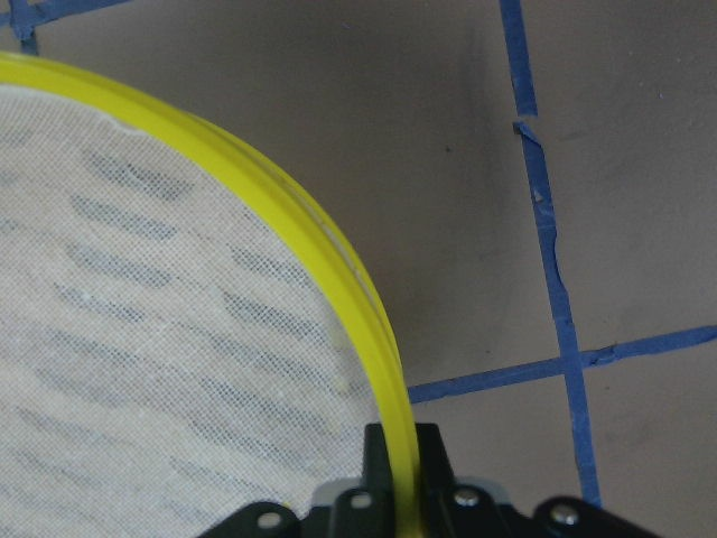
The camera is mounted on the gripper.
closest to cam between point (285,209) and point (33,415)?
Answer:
Weighing point (285,209) against point (33,415) for camera distance, the nearer is point (285,209).
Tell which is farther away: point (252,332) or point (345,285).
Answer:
In this photo, of point (252,332) and point (345,285), the more distant one is point (252,332).
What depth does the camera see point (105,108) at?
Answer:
The distance from the camera to point (105,108) is 12.5 centimeters.
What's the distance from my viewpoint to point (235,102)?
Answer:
The distance between the lens and point (235,102) is 26.2 centimeters.
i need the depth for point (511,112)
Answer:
The photo places point (511,112) at a depth of 25.9 centimeters.
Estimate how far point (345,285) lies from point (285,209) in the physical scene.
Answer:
The distance of point (285,209) from point (345,285) is about 2.3 centimeters.
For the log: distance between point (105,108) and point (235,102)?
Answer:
The actual distance between point (105,108) and point (235,102) is close to 14.4 centimeters.
